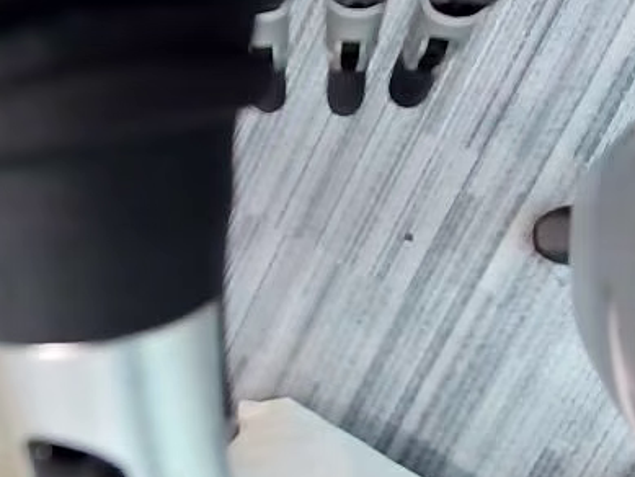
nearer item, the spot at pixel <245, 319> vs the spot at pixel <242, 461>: spot at pixel <242, 461>
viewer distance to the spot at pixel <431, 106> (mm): 576
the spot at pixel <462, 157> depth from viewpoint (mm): 563
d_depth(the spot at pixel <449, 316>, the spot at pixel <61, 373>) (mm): 512
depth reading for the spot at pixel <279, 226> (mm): 627
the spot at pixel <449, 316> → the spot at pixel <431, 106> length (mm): 238
